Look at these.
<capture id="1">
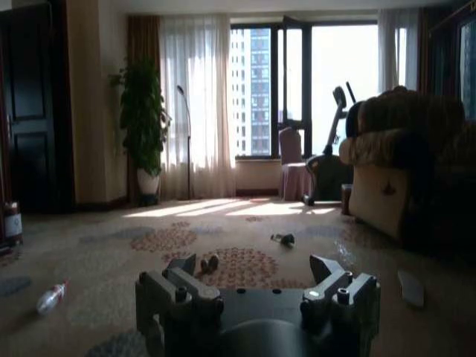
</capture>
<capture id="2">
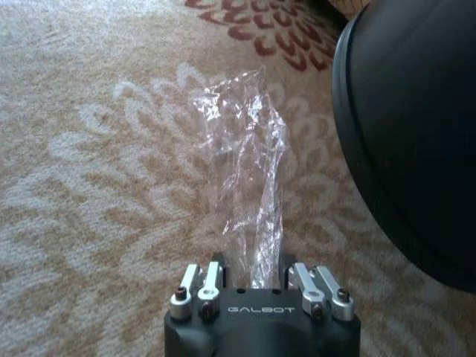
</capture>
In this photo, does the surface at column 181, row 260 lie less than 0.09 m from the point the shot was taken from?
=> No.
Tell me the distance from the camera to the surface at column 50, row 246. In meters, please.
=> 0.2 m.
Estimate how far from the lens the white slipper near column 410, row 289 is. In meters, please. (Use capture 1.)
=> 1.2 m.
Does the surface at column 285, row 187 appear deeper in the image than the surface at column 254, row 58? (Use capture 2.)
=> No.
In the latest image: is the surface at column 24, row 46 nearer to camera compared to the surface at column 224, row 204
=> No.
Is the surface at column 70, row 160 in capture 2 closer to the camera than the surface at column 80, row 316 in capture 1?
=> Yes.
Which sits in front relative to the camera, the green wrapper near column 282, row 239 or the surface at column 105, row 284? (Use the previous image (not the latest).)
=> The surface at column 105, row 284.
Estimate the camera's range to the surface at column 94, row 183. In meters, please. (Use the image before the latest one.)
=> 3.3 m.
